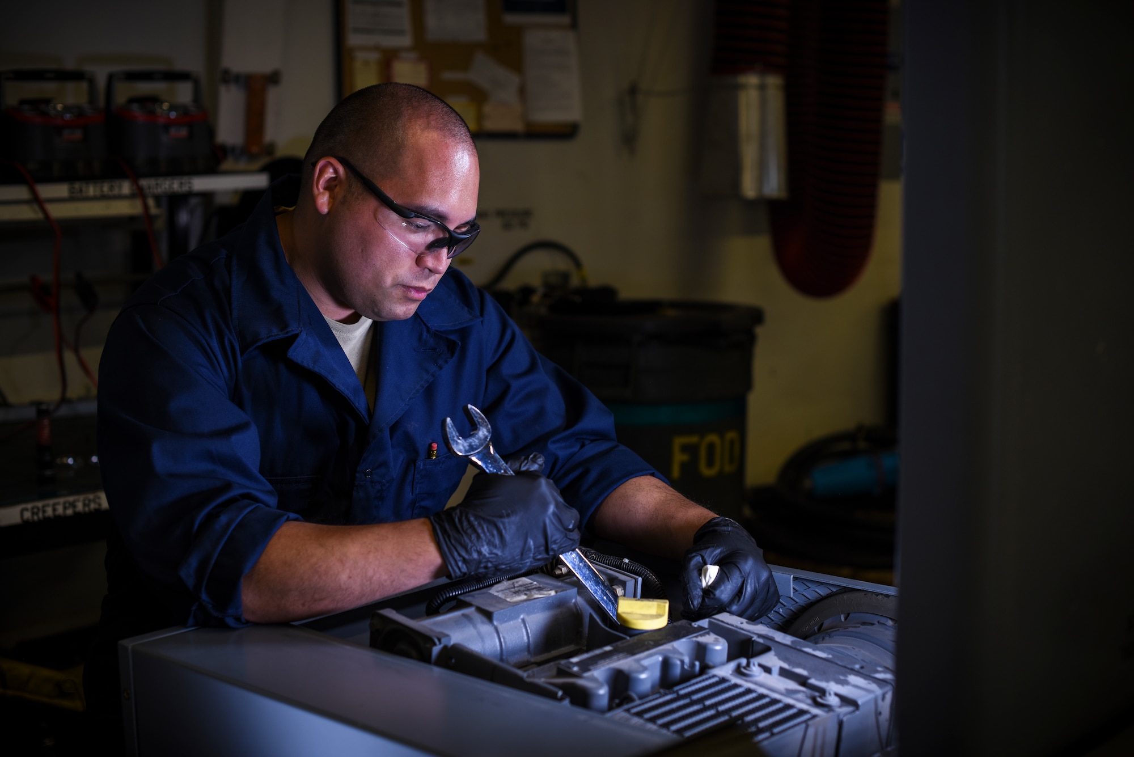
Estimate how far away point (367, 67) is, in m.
2.906
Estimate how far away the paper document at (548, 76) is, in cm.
326.4
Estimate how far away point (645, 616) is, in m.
0.972
